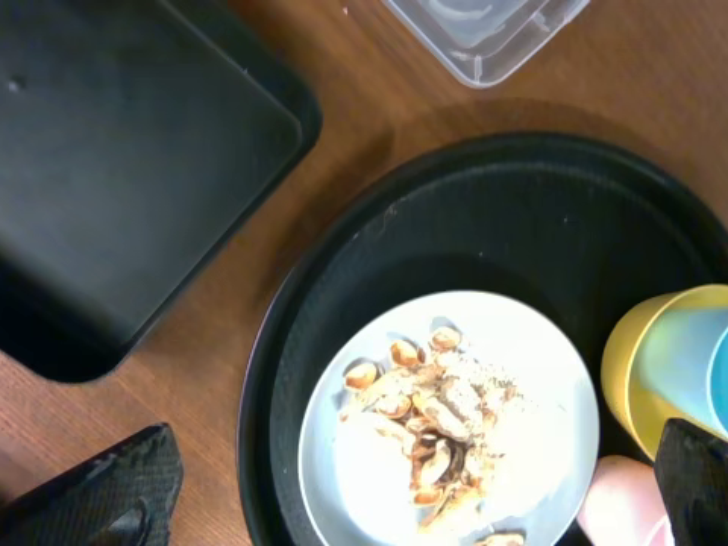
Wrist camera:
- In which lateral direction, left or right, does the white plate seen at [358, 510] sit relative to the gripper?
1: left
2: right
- 1: left
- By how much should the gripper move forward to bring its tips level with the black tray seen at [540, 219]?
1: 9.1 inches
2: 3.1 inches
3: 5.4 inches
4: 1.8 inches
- 1: 9.1 inches
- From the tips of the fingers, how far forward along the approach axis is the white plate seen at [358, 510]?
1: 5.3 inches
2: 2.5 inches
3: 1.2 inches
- 1: 5.3 inches
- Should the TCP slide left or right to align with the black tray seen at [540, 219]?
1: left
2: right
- 2: right
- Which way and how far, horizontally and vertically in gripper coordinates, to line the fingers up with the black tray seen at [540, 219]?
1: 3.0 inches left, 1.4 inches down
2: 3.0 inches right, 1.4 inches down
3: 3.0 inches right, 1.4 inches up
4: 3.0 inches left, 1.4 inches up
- 2: 3.0 inches right, 1.4 inches down
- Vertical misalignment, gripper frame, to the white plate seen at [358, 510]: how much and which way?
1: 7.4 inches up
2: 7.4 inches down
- 2: 7.4 inches down
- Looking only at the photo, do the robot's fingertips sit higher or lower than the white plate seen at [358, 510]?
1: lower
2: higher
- 2: higher
